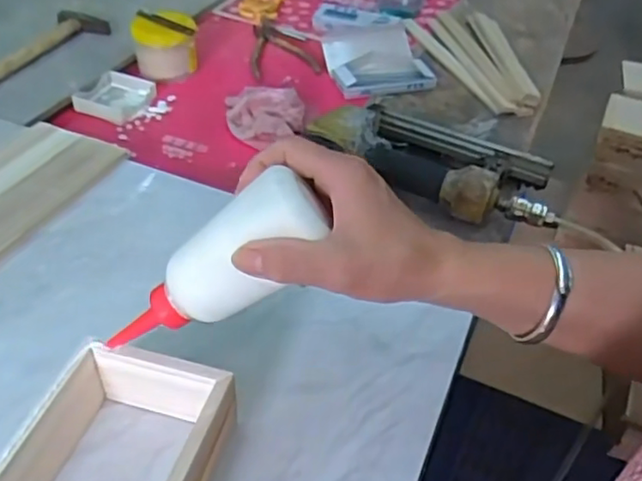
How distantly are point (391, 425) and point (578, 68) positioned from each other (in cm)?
239.7

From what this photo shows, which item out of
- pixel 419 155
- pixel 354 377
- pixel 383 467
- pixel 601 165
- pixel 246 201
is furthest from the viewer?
pixel 601 165

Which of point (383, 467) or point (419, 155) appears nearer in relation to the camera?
point (383, 467)

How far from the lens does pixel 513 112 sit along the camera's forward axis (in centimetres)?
77.4

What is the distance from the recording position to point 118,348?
0.392 metres

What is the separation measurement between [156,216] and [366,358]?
248 mm

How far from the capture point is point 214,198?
60.2cm

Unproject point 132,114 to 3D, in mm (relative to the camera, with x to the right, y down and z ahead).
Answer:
(-224, -150, 741)

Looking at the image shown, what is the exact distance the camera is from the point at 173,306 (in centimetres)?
37.2

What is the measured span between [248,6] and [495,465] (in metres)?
0.787

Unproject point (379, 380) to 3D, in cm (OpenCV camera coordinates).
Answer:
(4.3, 10.3, 45.5)

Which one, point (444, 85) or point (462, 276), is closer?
point (462, 276)

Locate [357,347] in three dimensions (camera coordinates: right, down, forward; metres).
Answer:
(0.028, 0.082, 0.478)

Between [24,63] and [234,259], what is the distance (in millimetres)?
577

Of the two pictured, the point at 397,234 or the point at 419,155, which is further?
the point at 419,155

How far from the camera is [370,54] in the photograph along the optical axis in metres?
0.837

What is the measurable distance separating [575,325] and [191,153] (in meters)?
0.460

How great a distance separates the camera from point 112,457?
399mm

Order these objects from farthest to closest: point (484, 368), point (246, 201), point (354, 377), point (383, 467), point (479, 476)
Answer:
1. point (479, 476)
2. point (484, 368)
3. point (354, 377)
4. point (383, 467)
5. point (246, 201)

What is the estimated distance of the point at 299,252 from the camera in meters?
0.336

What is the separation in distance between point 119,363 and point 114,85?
0.491 metres

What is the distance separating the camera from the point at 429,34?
3.030 ft

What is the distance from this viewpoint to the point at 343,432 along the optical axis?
425 mm
